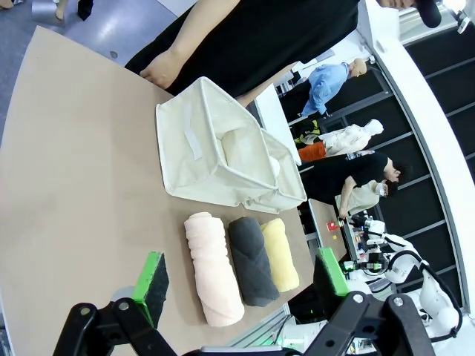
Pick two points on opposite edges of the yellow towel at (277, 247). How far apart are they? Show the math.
Real size ≈ 20.8 cm
Opposite edges: (270, 221), (289, 290)
Size in pixels = √((289 - 270)² + (290 - 221)²) = 72 px
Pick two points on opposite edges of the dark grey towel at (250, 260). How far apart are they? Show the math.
Real size ≈ 21.1 cm
Opposite edges: (239, 218), (263, 306)
Size in pixels = √((263 - 239)² + (306 - 218)²) = 91 px
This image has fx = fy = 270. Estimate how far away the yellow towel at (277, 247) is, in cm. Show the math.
Distance from the camera = focal length × real size / size in pixels = 270 × 20.8 / 72 = 78.0 cm
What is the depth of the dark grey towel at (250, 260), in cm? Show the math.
Distance from the camera = focal length × real size / size in pixels = 270 × 21.1 / 91 = 62.6 cm
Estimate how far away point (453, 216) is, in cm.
292.9
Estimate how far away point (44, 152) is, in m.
0.30
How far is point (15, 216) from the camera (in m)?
0.24
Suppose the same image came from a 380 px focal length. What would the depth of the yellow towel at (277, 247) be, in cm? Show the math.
Distance from the camera = focal length × real size / size in pixels = 380 × 20.8 / 72 = 109.8 cm
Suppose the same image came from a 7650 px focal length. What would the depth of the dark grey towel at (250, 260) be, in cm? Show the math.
Distance from the camera = focal length × real size / size in pixels = 7650 × 21.1 / 91 = 1773.8 cm
